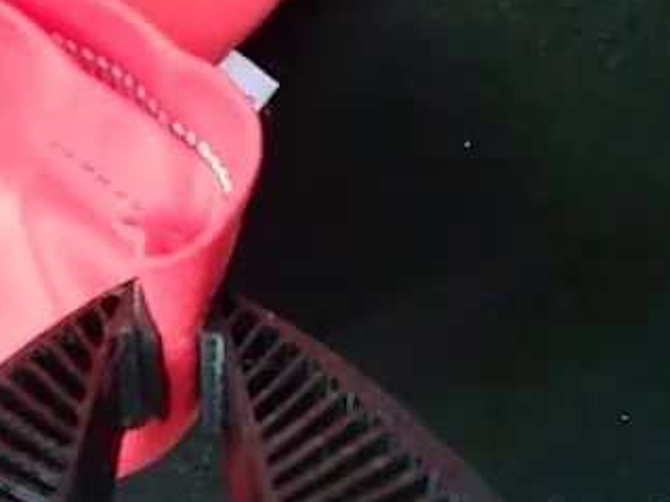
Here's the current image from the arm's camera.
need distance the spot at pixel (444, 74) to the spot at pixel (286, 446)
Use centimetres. 14.5
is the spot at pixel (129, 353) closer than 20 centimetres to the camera Yep
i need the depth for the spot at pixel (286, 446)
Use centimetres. 10.3
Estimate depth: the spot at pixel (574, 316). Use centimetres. 26.2
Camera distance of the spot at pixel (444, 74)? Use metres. 0.229
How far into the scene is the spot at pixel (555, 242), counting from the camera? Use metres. 0.251
